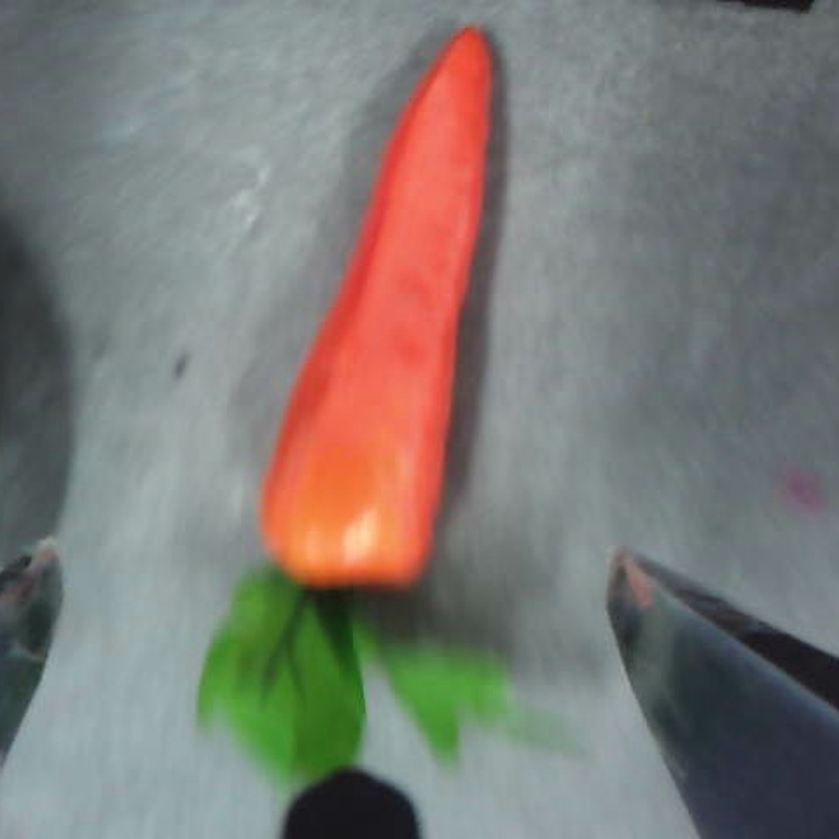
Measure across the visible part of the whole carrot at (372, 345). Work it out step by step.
Actual span ≈ 12.1 cm
Edge pixels: (338, 587), (407, 104)
Span in pixels = √((407 - 338)² + (587 - 104)²) = 488 px
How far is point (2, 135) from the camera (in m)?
0.234
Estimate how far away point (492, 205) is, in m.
0.209
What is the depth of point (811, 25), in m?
0.200
